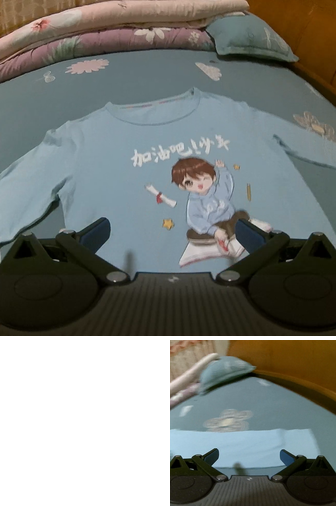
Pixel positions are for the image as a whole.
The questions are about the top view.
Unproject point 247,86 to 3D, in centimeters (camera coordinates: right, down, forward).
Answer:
(23.0, -23.9, 49.0)

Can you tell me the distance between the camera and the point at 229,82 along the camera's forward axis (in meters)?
0.49

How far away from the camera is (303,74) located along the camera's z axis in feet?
2.12

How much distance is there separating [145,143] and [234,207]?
0.541 feet

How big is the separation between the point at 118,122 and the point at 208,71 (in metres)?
0.35

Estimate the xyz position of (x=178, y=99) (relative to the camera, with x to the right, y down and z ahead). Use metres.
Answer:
(0.022, -0.142, 0.386)

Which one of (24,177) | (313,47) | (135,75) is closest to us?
(24,177)

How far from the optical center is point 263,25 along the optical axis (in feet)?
2.02

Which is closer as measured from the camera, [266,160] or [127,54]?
[266,160]

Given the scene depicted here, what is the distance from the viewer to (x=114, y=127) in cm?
32.4

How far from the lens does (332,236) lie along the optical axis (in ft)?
0.67

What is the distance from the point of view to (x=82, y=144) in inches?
11.52

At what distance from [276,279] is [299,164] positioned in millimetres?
325

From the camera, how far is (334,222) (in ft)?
0.72

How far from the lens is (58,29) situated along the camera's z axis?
19.35 inches

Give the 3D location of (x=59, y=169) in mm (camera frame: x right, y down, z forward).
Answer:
(-163, 1, 256)

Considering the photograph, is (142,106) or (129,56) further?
(129,56)

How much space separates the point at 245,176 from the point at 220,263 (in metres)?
0.14

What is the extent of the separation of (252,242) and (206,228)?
0.359 ft

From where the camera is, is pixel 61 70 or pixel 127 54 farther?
pixel 127 54

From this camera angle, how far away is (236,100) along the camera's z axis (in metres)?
0.42

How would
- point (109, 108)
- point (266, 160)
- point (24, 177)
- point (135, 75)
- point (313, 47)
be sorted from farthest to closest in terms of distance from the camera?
point (313, 47), point (135, 75), point (109, 108), point (266, 160), point (24, 177)

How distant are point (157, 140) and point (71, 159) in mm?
140
